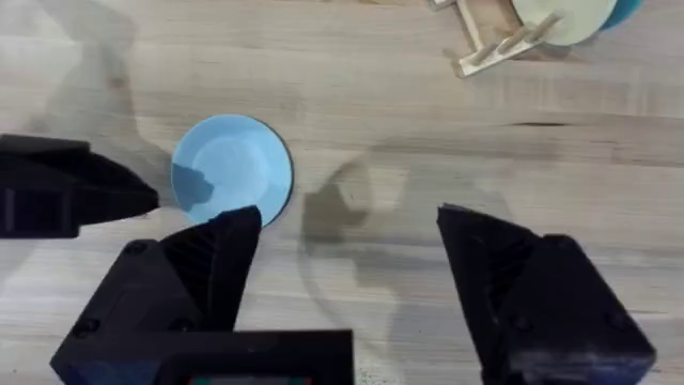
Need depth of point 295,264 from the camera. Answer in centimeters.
approximately 38.0 cm
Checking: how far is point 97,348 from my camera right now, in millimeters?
approximately 100 mm
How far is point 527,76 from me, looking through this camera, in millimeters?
approximately 364 mm
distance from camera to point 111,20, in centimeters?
approximately 37.4 cm
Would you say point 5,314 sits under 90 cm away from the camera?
yes
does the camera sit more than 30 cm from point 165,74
yes
